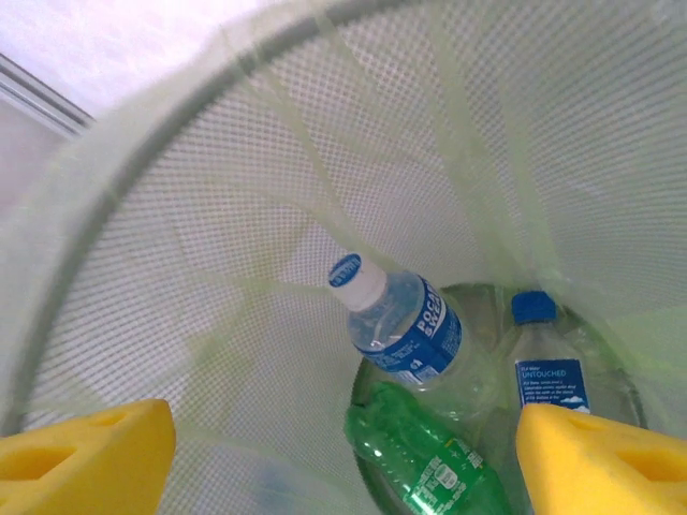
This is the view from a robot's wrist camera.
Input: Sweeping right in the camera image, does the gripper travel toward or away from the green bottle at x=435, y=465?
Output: toward
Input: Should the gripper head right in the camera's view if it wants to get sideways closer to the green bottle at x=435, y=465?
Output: yes
